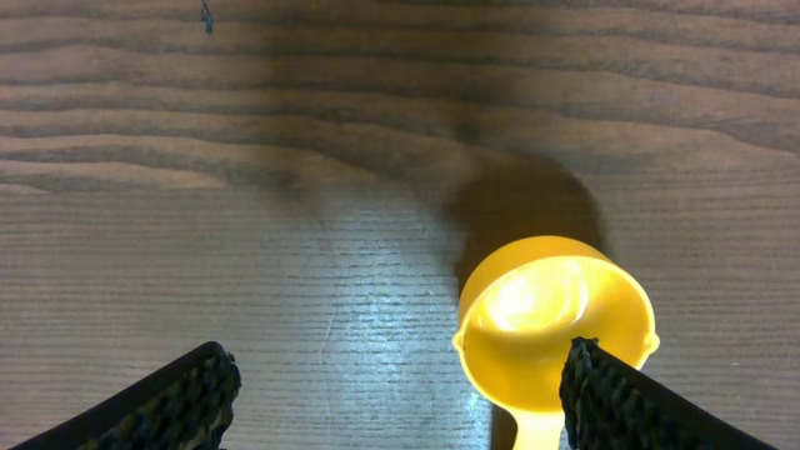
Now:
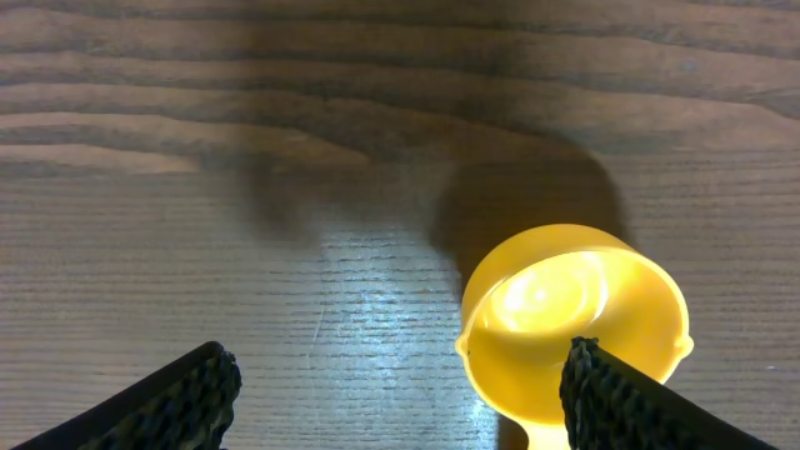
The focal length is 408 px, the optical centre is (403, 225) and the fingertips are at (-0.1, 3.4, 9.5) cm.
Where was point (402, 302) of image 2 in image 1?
[406, 304]
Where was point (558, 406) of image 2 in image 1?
[547, 399]
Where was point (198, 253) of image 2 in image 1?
[223, 259]
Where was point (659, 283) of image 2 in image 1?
[630, 289]
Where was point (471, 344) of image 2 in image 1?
[467, 340]
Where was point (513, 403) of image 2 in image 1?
[504, 394]
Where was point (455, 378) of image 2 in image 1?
[453, 372]
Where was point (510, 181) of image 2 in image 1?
[502, 197]
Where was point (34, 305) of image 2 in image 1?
[75, 305]
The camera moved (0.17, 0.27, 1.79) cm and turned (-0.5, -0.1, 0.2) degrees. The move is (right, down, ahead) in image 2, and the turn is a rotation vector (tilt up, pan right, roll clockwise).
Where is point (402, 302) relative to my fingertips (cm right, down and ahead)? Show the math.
Match in image 1: (406, 304)
Lens distortion: small
Corrected for the turn = (406, 304) rotated by (0.5, 0.1, -0.2) degrees = (407, 300)
Disparity in x = 407 - 402 = 5 px, too small to triangulate
Depth ≈ 14.9 cm
Right of the camera = (x - centre x) × depth / focal length = (402 - 403) × 14.9 / 408 = 0.0 cm
Down from the camera = (y - centre y) × depth / focal length = (302 - 225) × 14.9 / 408 = 2.8 cm
Offset = (right, down, depth) - fingertips = (0.0, 2.8, 14.9) - (-0.1, 3.4, 9.5) = (0.1, -0.6, 5.4) cm
Would the fingertips close on that exact spot? no
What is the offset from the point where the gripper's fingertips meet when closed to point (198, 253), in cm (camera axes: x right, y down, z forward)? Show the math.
Match in image 1: (223, 259)
Lens distortion: small
Corrected for the turn = (223, 259) rotated by (0.5, 0.1, -0.2) degrees = (224, 256)
Disparity in x = 224 - 198 = 26 px
Pixels from centre = 224 - 403 = -179 px
Depth = (focal length × move right - pixels from centre × move ahead) / disparity = (408 × 0.17 - (-179) × 1.79) / 26 = (69.36 - (-320.41)) / 26 = 389.77 / 26 = 15.0 cm
Right of the camera = (x - centre x) × depth / focal length = (198 - 403) × 15.0 / 408 = -7.5 cm
Down from the camera = (y - centre y) × depth / focal length = (253 - 225) × 15.0 / 408 = 1.0 cm
Offset = (right, down, depth) - fingertips = (-7.5, 1.0, 15.0) - (-0.1, 3.4, 9.5) = (-7.4, -2.4, 5.5) cm
Would the fingertips close on that exact spot? no
